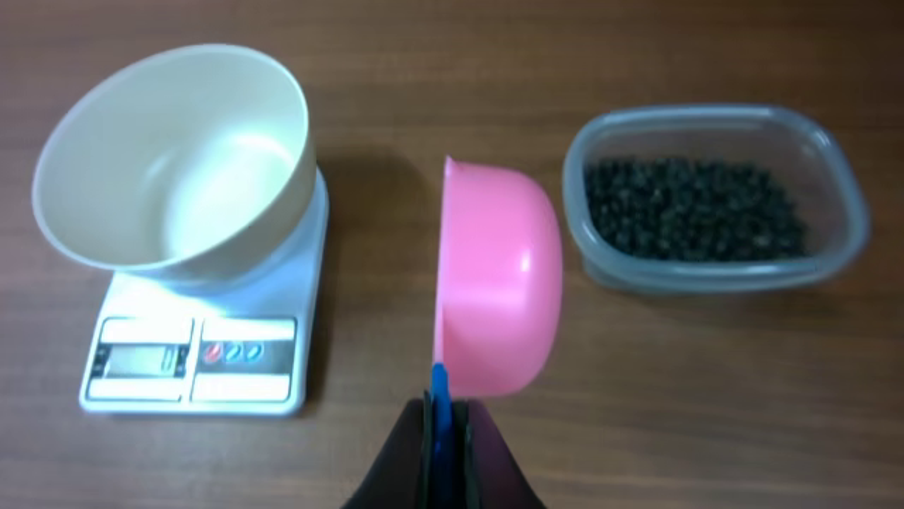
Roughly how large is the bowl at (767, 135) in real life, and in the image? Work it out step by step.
Real size ≈ 16.4 cm
Edge pixels: (564, 198), (862, 198)
Size in pixels = 862 - 564 = 298 px
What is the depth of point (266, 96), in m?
0.316
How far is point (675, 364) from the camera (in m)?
0.297
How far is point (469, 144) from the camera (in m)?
0.387
